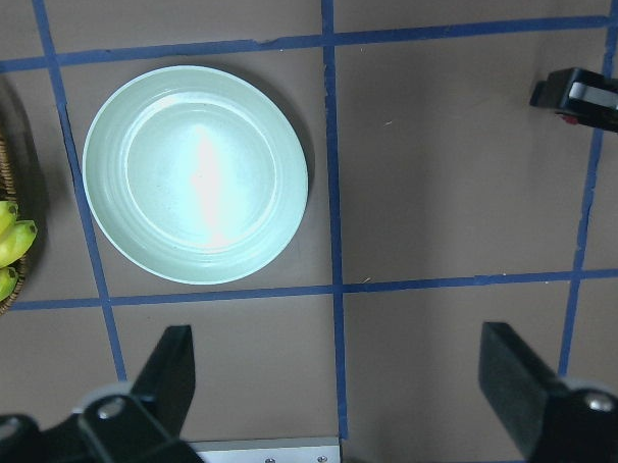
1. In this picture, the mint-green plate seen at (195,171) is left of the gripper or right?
left
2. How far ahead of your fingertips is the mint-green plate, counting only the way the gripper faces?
283 millimetres
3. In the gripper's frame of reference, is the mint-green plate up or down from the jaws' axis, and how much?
up 22 millimetres
